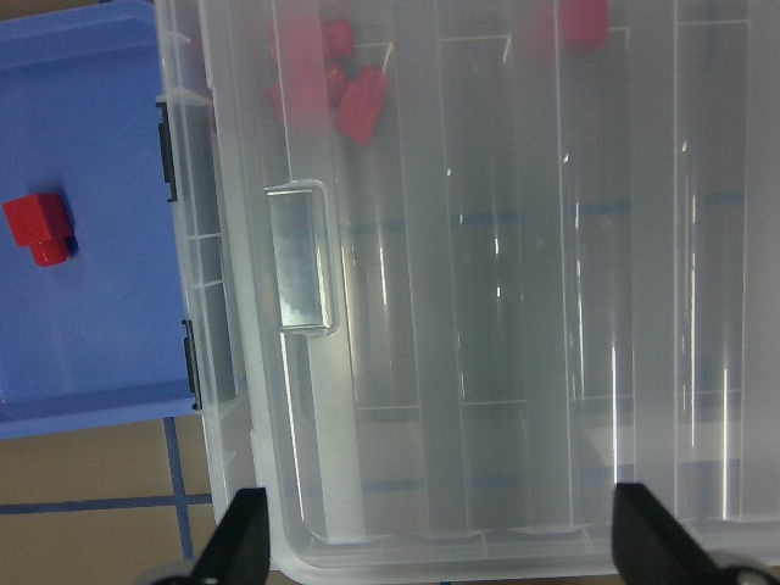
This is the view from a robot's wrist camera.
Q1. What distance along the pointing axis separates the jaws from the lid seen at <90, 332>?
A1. ~33.6 centimeters

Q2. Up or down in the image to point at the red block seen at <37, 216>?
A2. up

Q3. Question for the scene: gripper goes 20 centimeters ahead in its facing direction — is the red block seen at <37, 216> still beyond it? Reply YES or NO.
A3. YES

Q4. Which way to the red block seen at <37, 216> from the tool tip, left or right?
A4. left

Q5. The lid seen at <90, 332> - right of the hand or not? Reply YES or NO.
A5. NO

